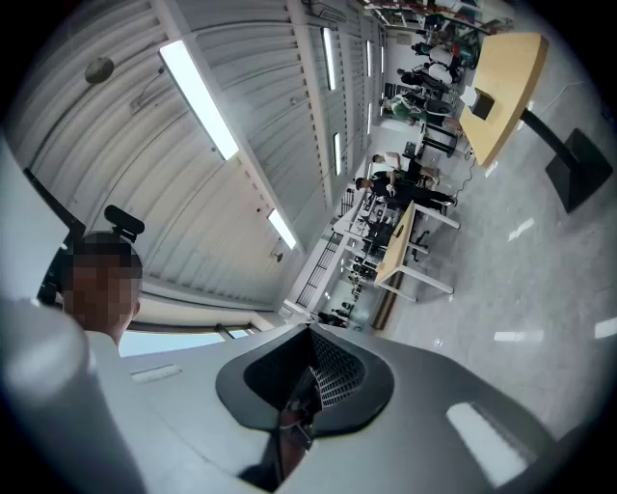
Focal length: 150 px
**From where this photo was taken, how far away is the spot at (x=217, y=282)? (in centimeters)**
Close to 205.4 cm.

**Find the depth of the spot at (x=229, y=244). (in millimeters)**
It's about 2045 mm away.

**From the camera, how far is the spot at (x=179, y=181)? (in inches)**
I'd say 44.2 in.

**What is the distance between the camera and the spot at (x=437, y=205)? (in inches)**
It's 79.7 in away.

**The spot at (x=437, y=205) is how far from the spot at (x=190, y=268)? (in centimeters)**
Around 393.4 cm.

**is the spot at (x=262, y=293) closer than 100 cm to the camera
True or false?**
false

